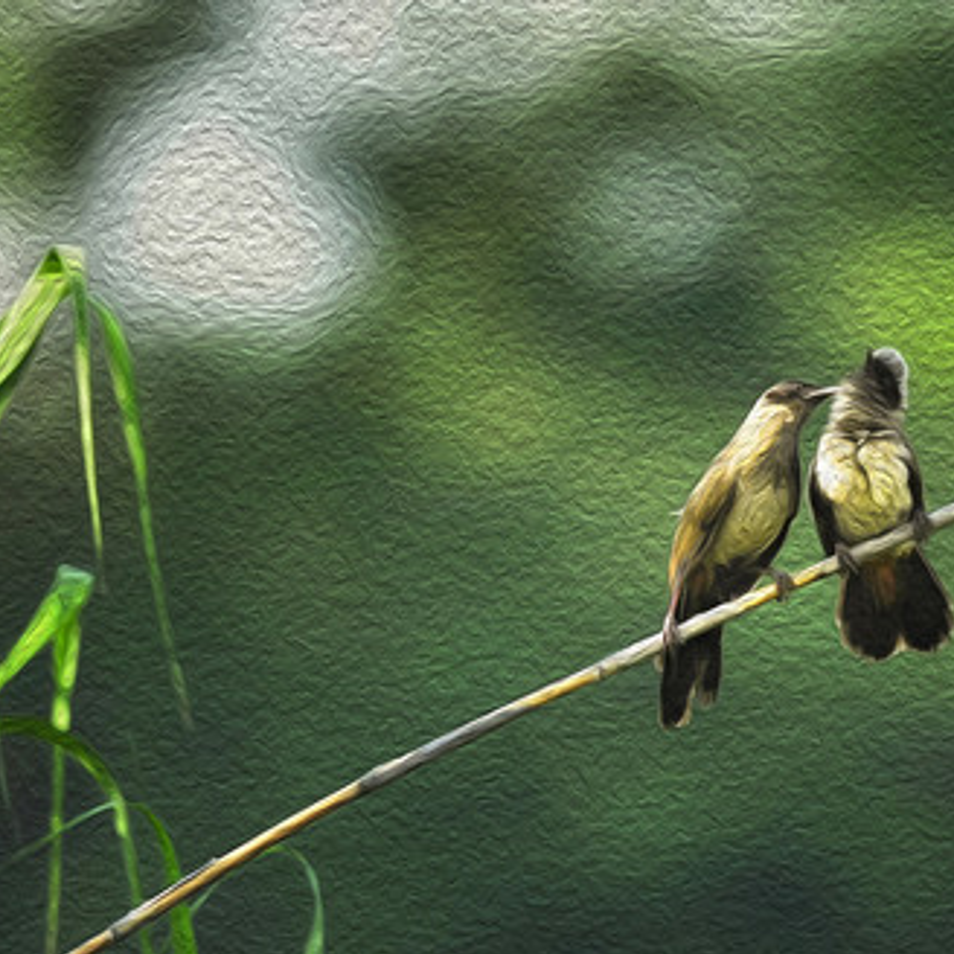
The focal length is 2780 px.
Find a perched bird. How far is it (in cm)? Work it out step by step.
Position in the image: (731, 536)
Endpoints: (661, 722), (792, 382)
Apparent size = √((792 − 661)² + (722 − 382)²) = 364 px
Actual size ≈ 19.7 cm
Distance = focal length × actual size ÷ apparent size = 2780 × 19.7 ÷ 364 = 150.5 cm
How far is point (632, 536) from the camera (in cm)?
154.1
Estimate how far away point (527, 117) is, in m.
1.56
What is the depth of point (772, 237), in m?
1.55
